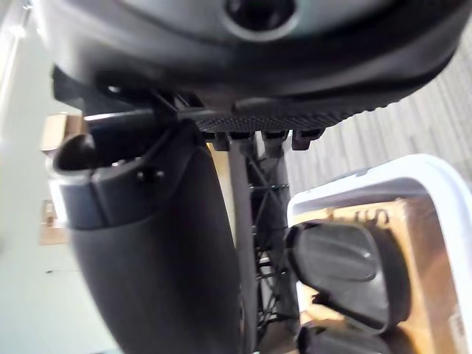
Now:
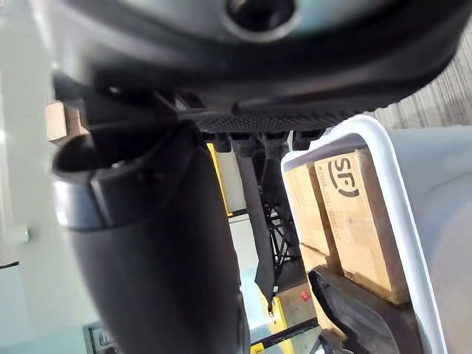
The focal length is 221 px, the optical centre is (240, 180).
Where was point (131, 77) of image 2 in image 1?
on the gripper
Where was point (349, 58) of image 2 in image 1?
on the gripper
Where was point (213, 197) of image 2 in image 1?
on the gripper
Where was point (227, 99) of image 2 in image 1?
on the gripper
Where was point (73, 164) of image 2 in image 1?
on the gripper
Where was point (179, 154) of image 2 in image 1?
on the gripper
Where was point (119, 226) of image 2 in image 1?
on the gripper
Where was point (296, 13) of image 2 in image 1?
on the gripper
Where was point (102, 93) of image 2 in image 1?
on the gripper
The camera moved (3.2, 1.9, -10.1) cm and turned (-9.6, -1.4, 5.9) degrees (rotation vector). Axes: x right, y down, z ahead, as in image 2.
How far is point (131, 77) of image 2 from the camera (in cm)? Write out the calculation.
Same point in image 1: it moves with the camera, so can't triangulate
Estimated depth ≈ 5.1 cm
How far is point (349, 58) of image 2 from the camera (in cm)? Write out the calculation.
Same point in image 1: it moves with the camera, so can't triangulate
Estimated depth ≈ 4.6 cm
